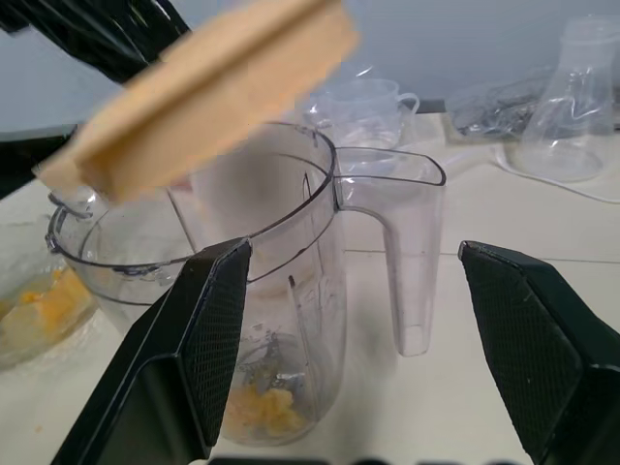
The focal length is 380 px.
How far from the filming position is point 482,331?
0.296 feet

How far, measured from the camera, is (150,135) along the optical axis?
0.10m

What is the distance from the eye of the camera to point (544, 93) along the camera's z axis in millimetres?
425

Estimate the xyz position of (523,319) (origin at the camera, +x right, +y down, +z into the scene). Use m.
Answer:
(0.041, 0.017, 0.071)

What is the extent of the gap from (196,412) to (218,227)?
0.632 ft

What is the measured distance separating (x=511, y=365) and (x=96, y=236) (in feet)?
0.55

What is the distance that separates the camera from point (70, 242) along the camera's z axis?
0.15 m

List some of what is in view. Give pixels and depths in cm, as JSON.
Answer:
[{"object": "lid", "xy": [209, 92], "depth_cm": 9.8}]

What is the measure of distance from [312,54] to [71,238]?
0.400 feet

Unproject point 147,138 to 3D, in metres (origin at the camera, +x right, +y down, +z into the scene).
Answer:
(-0.043, -0.025, 0.104)

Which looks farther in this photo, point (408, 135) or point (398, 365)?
point (408, 135)

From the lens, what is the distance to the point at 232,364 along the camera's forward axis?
8.3 cm

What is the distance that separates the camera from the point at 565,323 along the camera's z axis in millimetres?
62

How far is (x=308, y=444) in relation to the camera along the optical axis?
0.788ft

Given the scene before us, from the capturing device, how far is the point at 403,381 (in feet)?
0.86

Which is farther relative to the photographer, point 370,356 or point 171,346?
point 370,356

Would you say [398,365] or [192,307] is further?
[398,365]

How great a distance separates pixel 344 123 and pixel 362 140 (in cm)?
4.2
